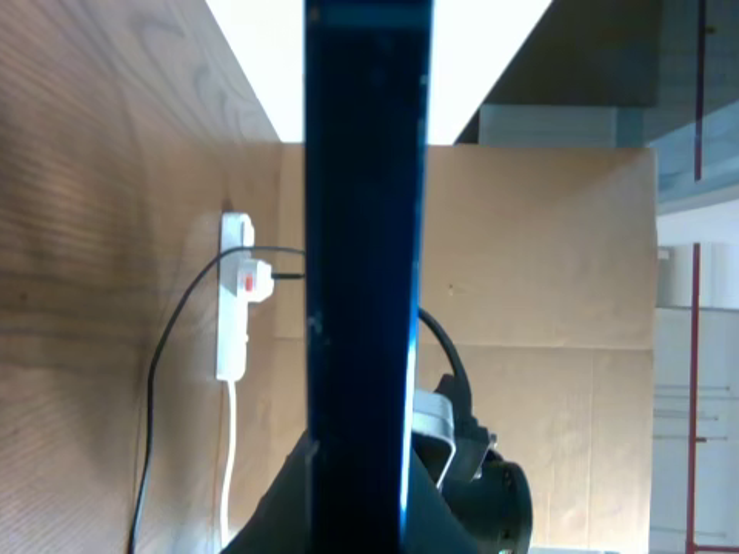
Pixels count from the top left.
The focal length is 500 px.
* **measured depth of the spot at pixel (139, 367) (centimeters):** 38.9
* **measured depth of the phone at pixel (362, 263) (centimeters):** 5.2
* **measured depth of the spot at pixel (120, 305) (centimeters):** 35.3
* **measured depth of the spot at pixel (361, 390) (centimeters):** 5.6
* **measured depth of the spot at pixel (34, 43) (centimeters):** 25.0
